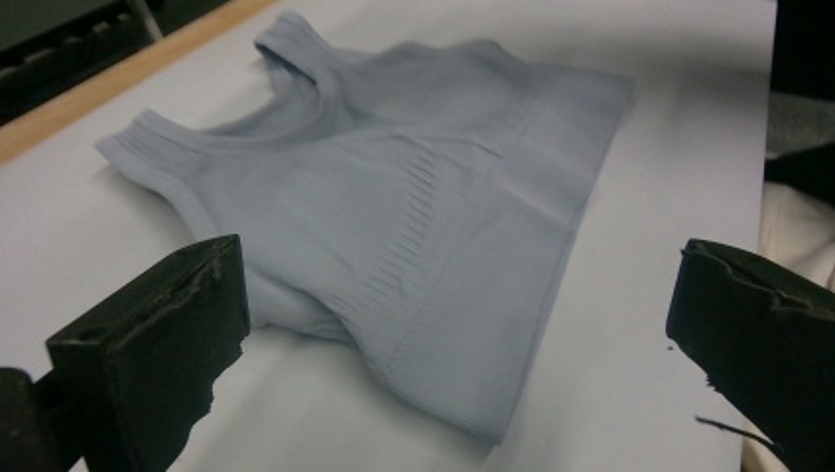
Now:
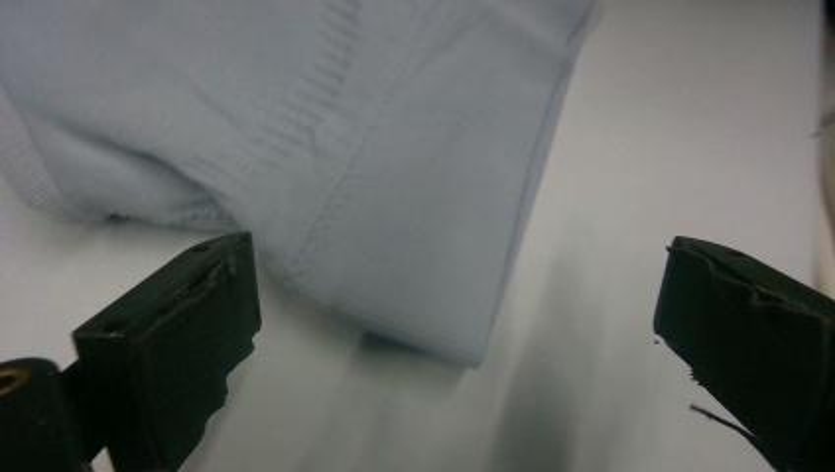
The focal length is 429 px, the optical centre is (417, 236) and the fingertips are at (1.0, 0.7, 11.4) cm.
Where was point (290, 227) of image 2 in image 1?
[385, 342]
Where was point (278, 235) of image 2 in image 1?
[377, 347]
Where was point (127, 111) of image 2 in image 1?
[293, 262]
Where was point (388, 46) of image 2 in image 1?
[450, 224]
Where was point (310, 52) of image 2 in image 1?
[399, 226]
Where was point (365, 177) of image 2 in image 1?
[432, 312]
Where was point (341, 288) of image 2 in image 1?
[415, 384]
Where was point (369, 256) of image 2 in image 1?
[433, 364]
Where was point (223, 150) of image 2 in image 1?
[347, 290]
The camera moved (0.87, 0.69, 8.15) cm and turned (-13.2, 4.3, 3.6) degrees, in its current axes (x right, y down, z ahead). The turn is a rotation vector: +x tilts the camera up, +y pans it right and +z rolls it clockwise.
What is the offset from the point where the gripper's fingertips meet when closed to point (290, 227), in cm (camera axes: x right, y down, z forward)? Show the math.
In image 1: (385, 342)
Lens distortion: small
Without the rotation = (385, 342) rotated by (13.2, -4.3, -3.6) degrees = (357, 244)
Disparity in x = 357 - 290 = 67 px
Pixels from centre = 357 - 417 = -60 px
Depth = (focal length * move right - pixels from centre * move ahead) / disparity = (429 * 0.87 - (-60) * 8.15) / 67 = (373.23 - (-489)) / 67 = 862.23 / 67 = 12.9 cm
Right of the camera = (x - centre x) * depth / focal length = (290 - 417) * 12.9 / 429 = -3.8 cm
Down from the camera = (y - centre y) * depth / focal length = (227 - 236) * 12.9 / 429 = -0.3 cm
From the fingertips = (right, down, depth) - fingertips = (-3.8, -0.3, 12.9) - (1.0, 0.7, 11.4) = (-4.8, -1.0, 1.5) cm
Is that point where the fingertips would close? no
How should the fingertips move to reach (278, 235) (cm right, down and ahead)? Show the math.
In image 1: (377, 347)
Lens distortion: small
Without the rotation = (377, 347) rotated by (13.2, -4.3, -3.6) degrees = (350, 250)
Disparity in x = 350 - 278 = 72 px
Pixels from centre = 350 - 417 = -67 px
Depth = (focal length * move right - pixels from centre * move ahead) / disparity = (429 * 0.87 - (-67) * 8.15) / 72 = (373.23 - (-546.05)) / 72 = 919.28 / 72 = 12.8 cm
Right of the camera = (x - centre x) * depth / focal length = (278 - 417) * 12.8 / 429 = -4.1 cm
Down from the camera = (y - centre y) * depth / focal length = (235 - 236) * 12.8 / 429 = 0.0 cm
From the fingertips = (right, down, depth) - fingertips = (-4.1, 0.0, 12.8) - (1.0, 0.7, 11.4) = (-5.1, -0.7, 1.4) cm
Is that point where the fingertips would close? no
